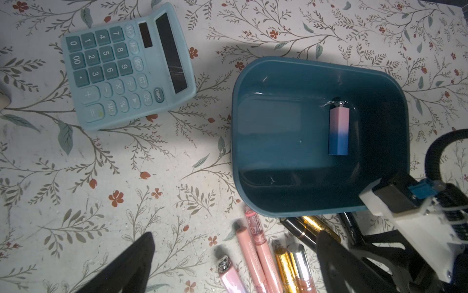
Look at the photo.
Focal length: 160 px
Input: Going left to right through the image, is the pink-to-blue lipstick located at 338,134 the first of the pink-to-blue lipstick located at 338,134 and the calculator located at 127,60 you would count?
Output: No.
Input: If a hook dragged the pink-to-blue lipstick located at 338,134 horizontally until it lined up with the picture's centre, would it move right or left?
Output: Left.
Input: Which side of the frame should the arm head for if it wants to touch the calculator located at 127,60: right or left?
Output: Left.
